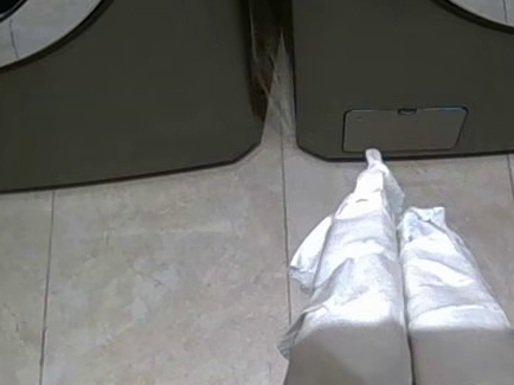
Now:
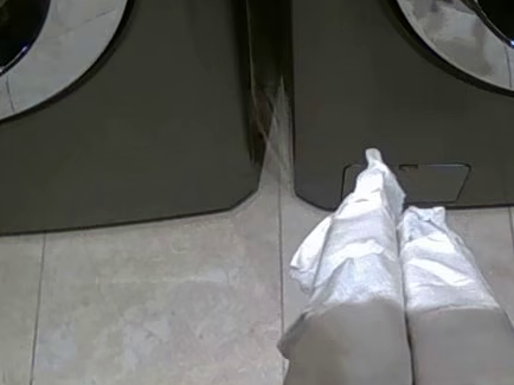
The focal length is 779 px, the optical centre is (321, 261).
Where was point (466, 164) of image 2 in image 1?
[463, 107]
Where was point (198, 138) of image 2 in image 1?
[201, 84]
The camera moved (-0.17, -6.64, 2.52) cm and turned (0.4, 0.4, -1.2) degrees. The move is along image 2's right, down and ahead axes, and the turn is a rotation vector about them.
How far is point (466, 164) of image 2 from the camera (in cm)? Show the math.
Match in image 1: (463, 107)
Lens distortion: small
With the camera's turn undone = (463, 107) rotated by (-0.4, -0.4, 1.2) degrees = (460, 116)
Disparity in y = 116 − 164 = -48 px
Pixels from centre = 116 − 261 = -145 px
Depth = (focal length × move down − pixels from centre × move ahead) ÷ disparity = (779 × (-6.64) − (-145) × 2.52) ÷ (-48) = (-5172.56 − (-365.4)) ÷ (-48) = -4807.16 ÷ (-48) = 100.1 cm
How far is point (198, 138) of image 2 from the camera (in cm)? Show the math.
Match in image 1: (201, 84)
Lens distortion: small
With the camera's turn undone = (201, 84) rotated by (-0.4, -0.4, 1.2) degrees = (199, 87)
Disparity in y = 87 − 138 = -51 px
Pixels from centre = 87 − 261 = -174 px
Depth = (focal length × move down − pixels from centre × move ahead) ÷ disparity = (779 × (-6.64) − (-174) × 2.52) ÷ (-51) = (-5172.56 − (-438.48)) ÷ (-51) = -4734.08 ÷ (-51) = 92.8 cm
